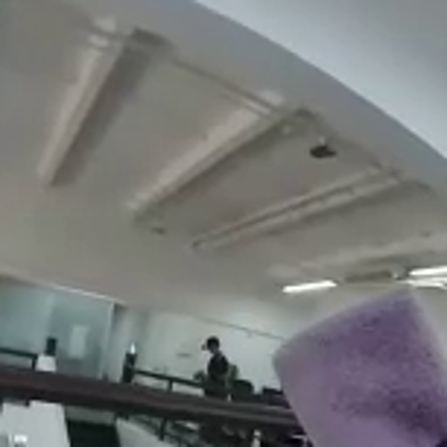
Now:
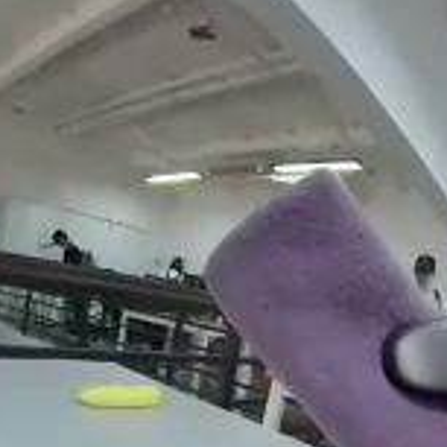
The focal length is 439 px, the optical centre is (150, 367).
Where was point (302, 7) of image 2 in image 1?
[406, 124]
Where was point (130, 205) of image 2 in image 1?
[268, 315]
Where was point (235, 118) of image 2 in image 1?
[366, 225]
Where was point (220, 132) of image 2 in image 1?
[354, 240]
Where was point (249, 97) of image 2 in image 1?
[378, 204]
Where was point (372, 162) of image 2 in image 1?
out of view
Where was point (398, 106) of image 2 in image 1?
out of view
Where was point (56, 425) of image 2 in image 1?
out of view
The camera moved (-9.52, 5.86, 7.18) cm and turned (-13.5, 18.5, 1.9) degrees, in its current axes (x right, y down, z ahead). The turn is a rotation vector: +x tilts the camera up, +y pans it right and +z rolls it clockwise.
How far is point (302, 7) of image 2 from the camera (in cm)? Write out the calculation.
Same point in image 1: (406, 124)
Lens distortion: too large to triangulate
Depth by eye ≈ 143.3 cm
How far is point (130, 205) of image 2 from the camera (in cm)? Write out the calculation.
Same point in image 1: (268, 315)
Lens distortion: too large to triangulate
Depth by eye ≈ 722.0 cm
